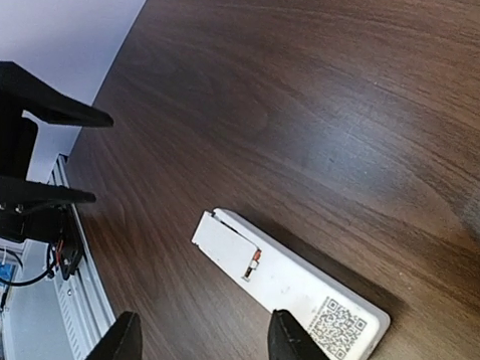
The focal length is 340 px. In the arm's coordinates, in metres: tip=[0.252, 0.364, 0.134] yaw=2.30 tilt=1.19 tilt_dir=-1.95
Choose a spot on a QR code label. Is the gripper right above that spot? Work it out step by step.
QR code label: pixel (336, 329)
Going straight down, the gripper lands at: (351, 319)
Gap right in the image ≈ -0.010 m
Gap up in the image ≈ -0.005 m
Image right, in the arm's axes = (cos(yaw), sin(yaw)) = (cos(2.30), sin(2.30)) = (-0.666, 0.746)
Image up, in the arm's axes = (-sin(yaw), cos(yaw)) = (-0.746, -0.666)
Move = gap right × image right + gap up × image up = -0.010 × (-0.666, 0.746) + (-0.005) × (-0.746, -0.666) = (0.010, -0.004) m
Goal = tip + move = (0.252, 0.364) + (0.010, -0.004) = (0.262, 0.360) m
Distance to move = √(0.010² + (-0.004)²) = 0.011 m
Lined up (within 0.02 m)? 0.011 < 0.02, so yes
